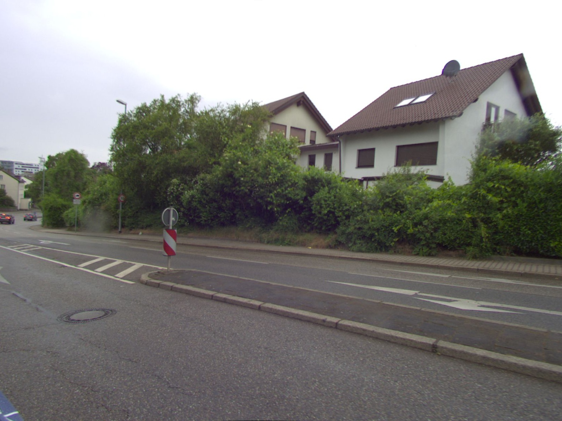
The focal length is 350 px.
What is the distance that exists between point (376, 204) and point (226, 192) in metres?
8.02

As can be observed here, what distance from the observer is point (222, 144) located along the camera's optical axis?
66.2 feet

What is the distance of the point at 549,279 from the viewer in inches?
374

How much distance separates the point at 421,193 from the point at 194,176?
567 inches

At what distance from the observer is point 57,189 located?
46.7m

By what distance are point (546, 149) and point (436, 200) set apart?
5.09m

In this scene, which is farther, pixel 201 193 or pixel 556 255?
pixel 201 193

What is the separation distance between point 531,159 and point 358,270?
9878mm

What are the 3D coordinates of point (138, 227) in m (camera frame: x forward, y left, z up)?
(26.79, 11.19, -1.32)

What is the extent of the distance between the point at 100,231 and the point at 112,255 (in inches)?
743

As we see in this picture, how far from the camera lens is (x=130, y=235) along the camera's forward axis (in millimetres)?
26314

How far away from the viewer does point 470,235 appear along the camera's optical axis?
12.5 meters

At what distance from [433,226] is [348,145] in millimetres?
15347

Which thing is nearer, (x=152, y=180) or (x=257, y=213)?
(x=257, y=213)

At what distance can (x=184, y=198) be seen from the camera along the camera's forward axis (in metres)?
20.9

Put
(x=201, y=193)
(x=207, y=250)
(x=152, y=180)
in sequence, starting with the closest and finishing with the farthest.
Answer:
(x=207, y=250)
(x=201, y=193)
(x=152, y=180)

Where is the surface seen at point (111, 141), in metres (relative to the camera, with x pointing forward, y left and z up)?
(25.52, 12.73, 5.03)

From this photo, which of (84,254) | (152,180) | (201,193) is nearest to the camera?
(84,254)

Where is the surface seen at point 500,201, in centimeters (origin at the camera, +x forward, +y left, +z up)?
(1191, -716, 29)

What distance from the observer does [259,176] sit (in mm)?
17770

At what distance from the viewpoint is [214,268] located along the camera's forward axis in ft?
33.5

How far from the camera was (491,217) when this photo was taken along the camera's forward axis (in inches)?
479

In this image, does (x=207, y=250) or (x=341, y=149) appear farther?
(x=341, y=149)
